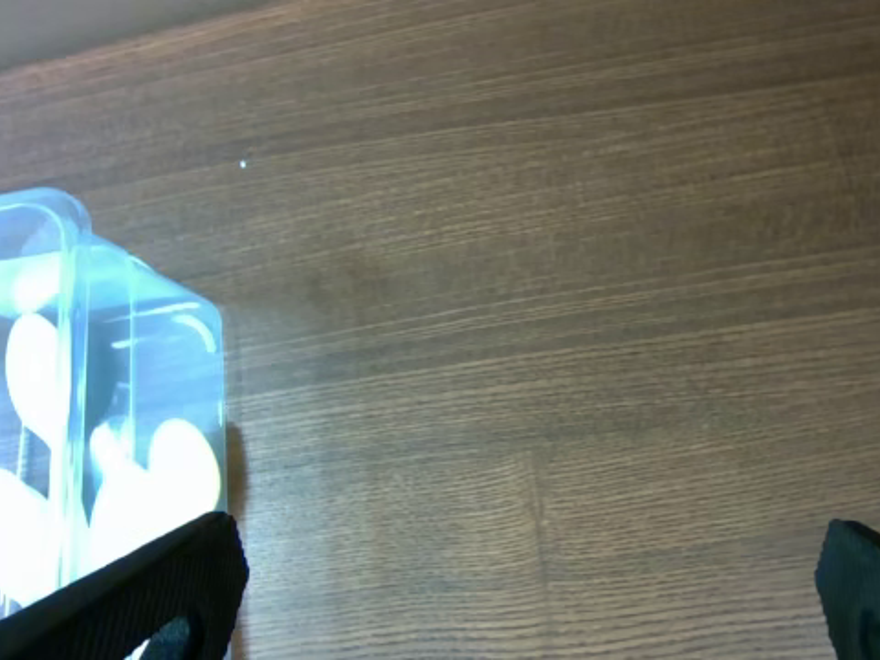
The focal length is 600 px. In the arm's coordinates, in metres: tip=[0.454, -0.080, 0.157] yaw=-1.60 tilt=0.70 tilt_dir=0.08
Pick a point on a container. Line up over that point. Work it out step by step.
Container: pixel (85, 340)
Going straight down, the gripper lands at: (567, 511)
Offset right in the picture ≈ -0.223 m
Offset up in the picture ≈ 0.074 m
Picture right, in the arm's axes = (cos(yaw), sin(yaw)) = (cos(-1.60), sin(-1.60)) = (-0.029, -1.000)
Picture up, in the arm's axes = (-sin(yaw), cos(yaw)) = (1.000, -0.029)
Move = offset right × picture right + offset up × picture up = -0.223 × (-0.029, -1.000) + 0.074 × (1.000, -0.029) = (0.080, 0.221) m
New position = tip + move = (0.454, -0.080) + (0.080, 0.221) = (0.534, 0.141) m
Length of the move = √(0.080² + 0.221²) = 0.235 m
Lined up to begin with (within 0.02 m)? 0.235 ≥ 0.02, so no
